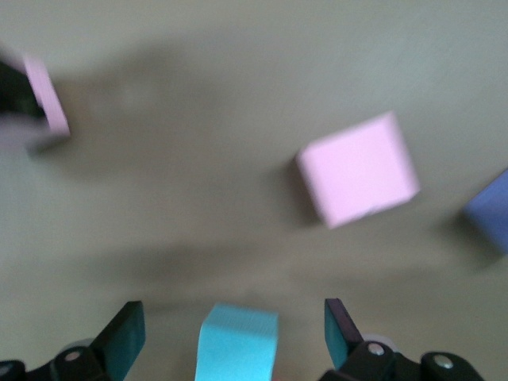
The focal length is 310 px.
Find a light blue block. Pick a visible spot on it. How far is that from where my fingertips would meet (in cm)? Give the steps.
Where the fingertips would meet: at (235, 303), depth ≈ 16.4 cm
Light blue block: at (236, 343), depth ≈ 22.1 cm
Ahead = object depth - fingertip depth = 22.1 - 16.4 = 5.7 cm
Right of the fingertips ≈ -0.3 cm
Down from the fingertips ≈ 5.0 cm
Straight-line distance = √(ahead² + right² + down²) = √(5.7² + (-0.3)² + 5.0²) = 7.6 cm
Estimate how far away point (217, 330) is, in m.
0.223
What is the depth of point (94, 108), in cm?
28.5
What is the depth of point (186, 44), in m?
0.274
